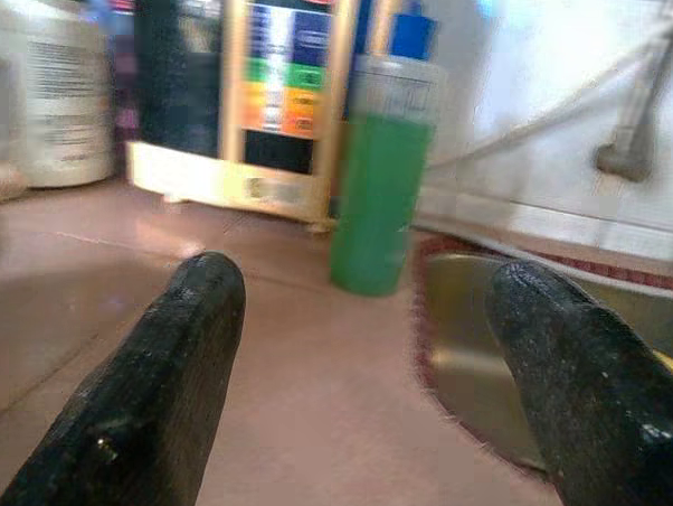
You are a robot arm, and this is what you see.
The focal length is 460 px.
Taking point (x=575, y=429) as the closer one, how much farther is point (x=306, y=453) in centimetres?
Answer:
About 13.3 cm
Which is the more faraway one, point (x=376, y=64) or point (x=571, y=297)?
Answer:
Point (x=376, y=64)
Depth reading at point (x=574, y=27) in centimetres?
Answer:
About 48.2 cm
